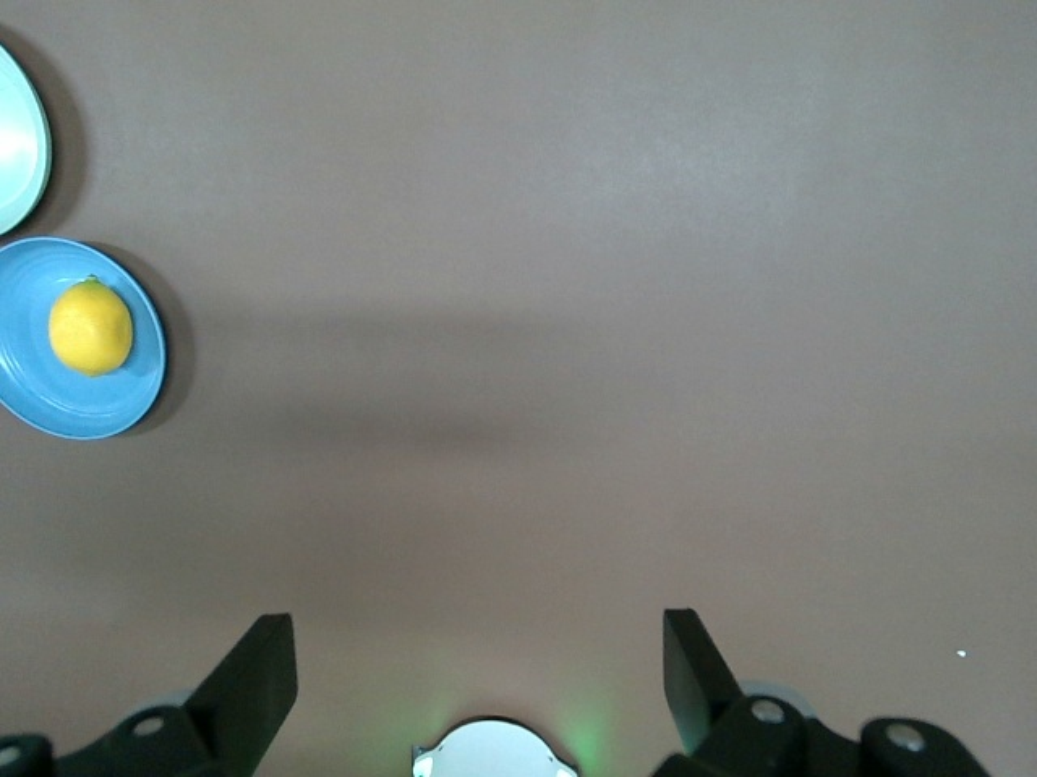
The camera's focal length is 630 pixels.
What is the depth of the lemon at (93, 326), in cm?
54.9
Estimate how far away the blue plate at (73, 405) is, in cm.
62.0
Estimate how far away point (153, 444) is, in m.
0.65
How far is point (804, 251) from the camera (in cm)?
55.2
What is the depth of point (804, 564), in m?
0.62
